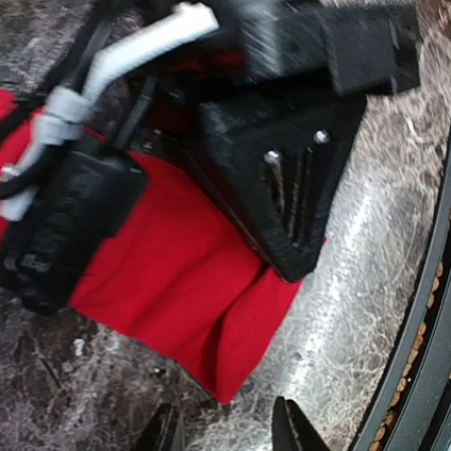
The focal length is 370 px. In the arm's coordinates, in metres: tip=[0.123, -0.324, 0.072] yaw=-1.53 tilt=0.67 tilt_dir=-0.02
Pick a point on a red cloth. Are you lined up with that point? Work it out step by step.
Red cloth: at (178, 283)
Spot straight below the gripper: (220, 381)
Gap right in the image ≈ -0.017 m
Gap up in the image ≈ 0.042 m
Image right, in the arm's axes = (cos(yaw), sin(yaw)) = (cos(-1.53), sin(-1.53)) = (0.041, -0.999)
Image up, in the arm's axes = (-sin(yaw), cos(yaw)) = (0.999, 0.041)
Move = gap right · image right + gap up · image up = -0.017 · (0.041, -0.999) + 0.042 · (0.999, 0.041) = (0.041, 0.019) m
Target = tip + move = (0.123, -0.324) + (0.041, 0.019) = (0.164, -0.305) m
Length of the move = √(0.041² + 0.019²) = 0.045 m
Lined up (within 0.02 m)? 0.045 ≥ 0.02, so no
